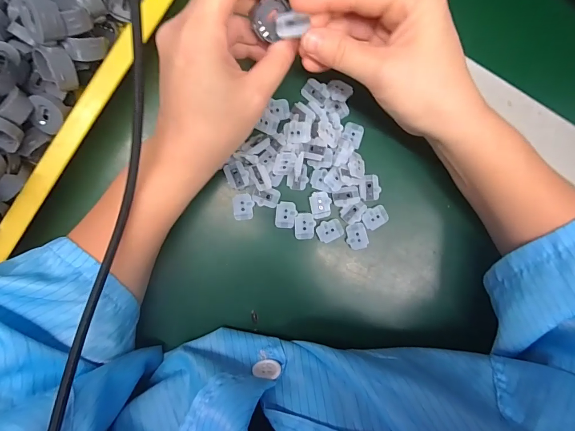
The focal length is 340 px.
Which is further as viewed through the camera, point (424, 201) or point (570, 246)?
point (424, 201)

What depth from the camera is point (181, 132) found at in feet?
0.67

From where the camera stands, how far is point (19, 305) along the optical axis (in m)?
0.20

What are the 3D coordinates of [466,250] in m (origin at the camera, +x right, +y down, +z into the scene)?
(0.154, 0.030, 0.293)

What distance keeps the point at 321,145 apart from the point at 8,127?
0.21 m

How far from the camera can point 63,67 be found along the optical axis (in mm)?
217

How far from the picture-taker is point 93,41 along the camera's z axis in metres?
0.22

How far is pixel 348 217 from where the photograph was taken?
0.28 meters

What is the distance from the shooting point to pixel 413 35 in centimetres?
19.1

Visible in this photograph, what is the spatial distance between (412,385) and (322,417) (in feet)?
0.20

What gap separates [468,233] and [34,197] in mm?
334

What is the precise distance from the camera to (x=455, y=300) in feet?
0.98

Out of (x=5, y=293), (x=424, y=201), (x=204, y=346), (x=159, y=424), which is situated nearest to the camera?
(x=5, y=293)

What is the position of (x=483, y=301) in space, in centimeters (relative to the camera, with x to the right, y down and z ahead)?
(16.7, 7.3, 28.9)

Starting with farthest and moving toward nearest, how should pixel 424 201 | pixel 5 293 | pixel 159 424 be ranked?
1. pixel 424 201
2. pixel 159 424
3. pixel 5 293

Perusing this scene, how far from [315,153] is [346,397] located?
0.574 feet

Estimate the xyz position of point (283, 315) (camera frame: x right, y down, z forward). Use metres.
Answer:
(-0.003, 0.084, 0.287)

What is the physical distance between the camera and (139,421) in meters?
0.22

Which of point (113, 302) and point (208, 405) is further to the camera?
point (113, 302)

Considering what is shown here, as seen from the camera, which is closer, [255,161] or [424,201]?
[255,161]

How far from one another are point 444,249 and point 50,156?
313mm

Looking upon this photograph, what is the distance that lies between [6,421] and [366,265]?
0.24 m

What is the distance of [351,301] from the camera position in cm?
28.8
